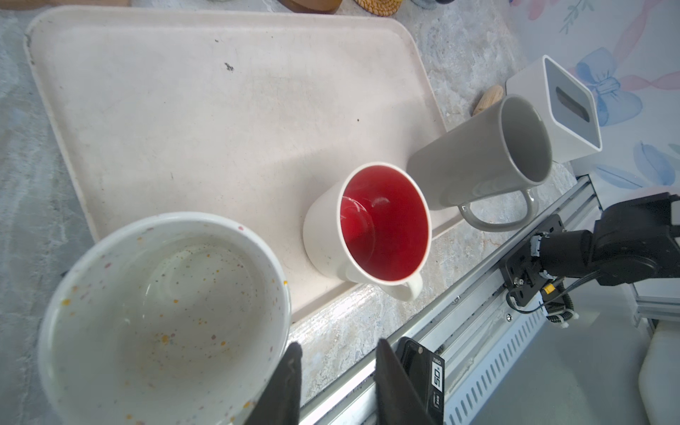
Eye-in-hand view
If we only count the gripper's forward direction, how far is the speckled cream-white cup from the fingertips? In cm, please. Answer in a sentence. Along where the gripper points, the separation between its tips and the speckled cream-white cup is 5.9 centimeters.
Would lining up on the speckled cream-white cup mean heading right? no
